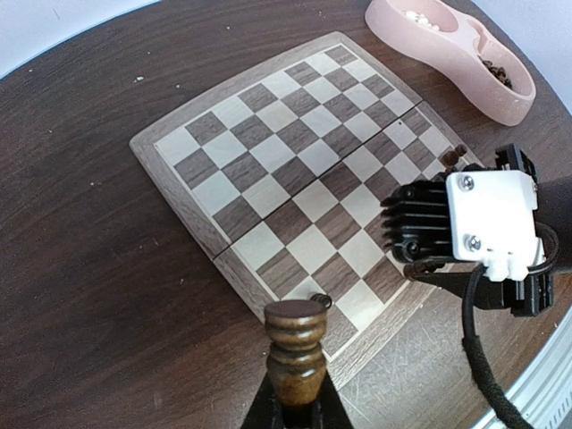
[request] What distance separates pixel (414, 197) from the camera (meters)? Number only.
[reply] 0.116
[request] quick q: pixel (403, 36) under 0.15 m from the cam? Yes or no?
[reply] No.
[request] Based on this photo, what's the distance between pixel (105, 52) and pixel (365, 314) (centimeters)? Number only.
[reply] 44.8
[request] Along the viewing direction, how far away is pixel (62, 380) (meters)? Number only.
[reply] 0.196
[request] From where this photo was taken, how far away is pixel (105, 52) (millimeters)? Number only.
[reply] 312
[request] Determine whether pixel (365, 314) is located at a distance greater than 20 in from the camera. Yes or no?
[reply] No.
